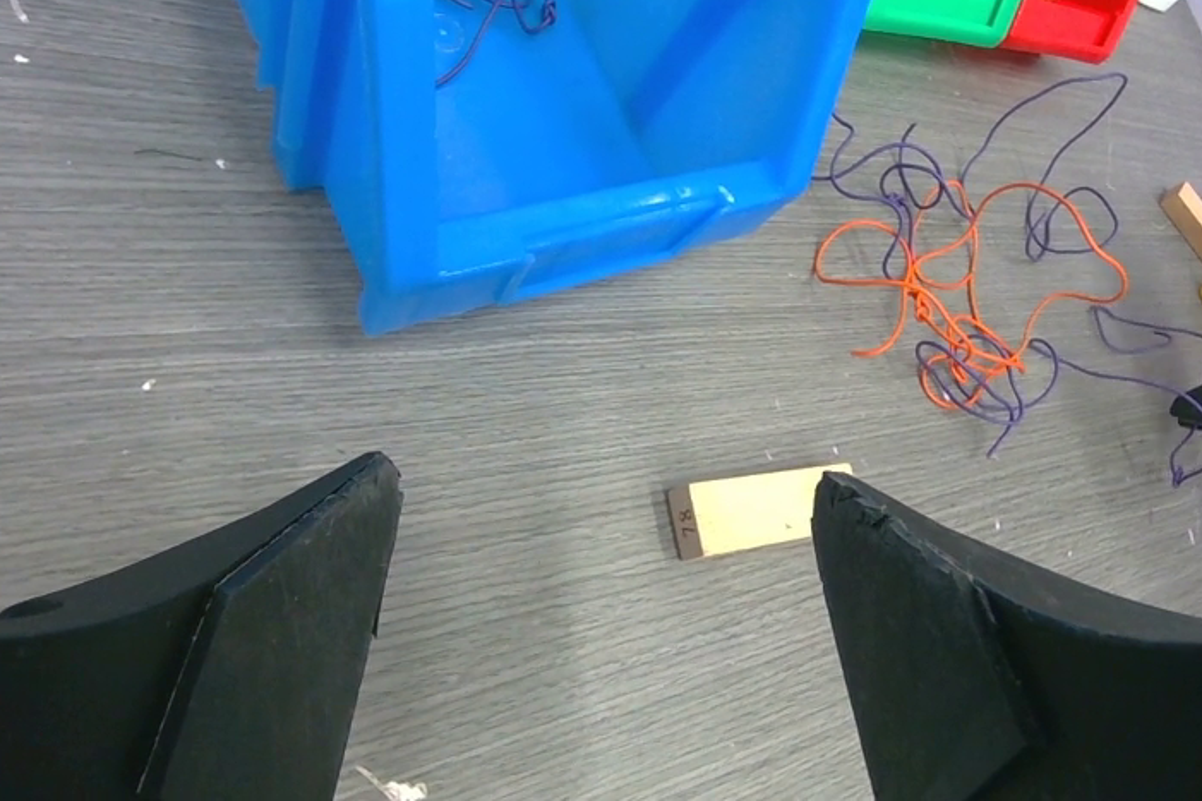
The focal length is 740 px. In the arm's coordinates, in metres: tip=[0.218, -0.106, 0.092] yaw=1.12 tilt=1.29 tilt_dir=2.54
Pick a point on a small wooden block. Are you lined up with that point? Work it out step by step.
Small wooden block: at (733, 513)
Spot straight below the gripper: (477, 550)
Offset right in the image ≈ 0.083 m
Offset up in the image ≈ 0.016 m
Image right, in the arm's axes = (cos(yaw), sin(yaw)) = (cos(1.12), sin(1.12)) = (0.436, 0.900)
Image up, in the arm's axes = (-sin(yaw), cos(yaw)) = (-0.900, 0.436)
Move = offset right · image right + offset up · image up = 0.083 · (0.436, 0.900) + 0.016 · (-0.900, 0.436) = (0.022, 0.082) m
Target = tip + move = (0.218, -0.106) + (0.022, 0.082) = (0.240, -0.024) m
Length of the move = √(0.022² + 0.082²) = 0.085 m
Lined up (within 0.02 m)? 0.085 ≥ 0.02, so no
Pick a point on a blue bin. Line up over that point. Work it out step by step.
Blue bin: at (611, 148)
Spot straight below the gripper: (477, 550)
Offset right in the image ≈ 0.042 m
Offset up in the image ≈ 0.159 m
Image right, in the arm's axes = (cos(yaw), sin(yaw)) = (cos(1.12), sin(1.12)) = (0.436, 0.900)
Image up, in the arm's axes = (-sin(yaw), cos(yaw)) = (-0.900, 0.436)
Move = offset right · image right + offset up · image up = 0.042 · (0.436, 0.900) + 0.159 · (-0.900, 0.436) = (-0.125, 0.107) m
Target = tip + move = (0.218, -0.106) + (-0.125, 0.107) = (0.093, 0.001) m
Length of the move = √((-0.125)² + 0.107²) = 0.165 m
Lined up before moving (within 0.02 m)? 0.165 ≥ 0.02, so no
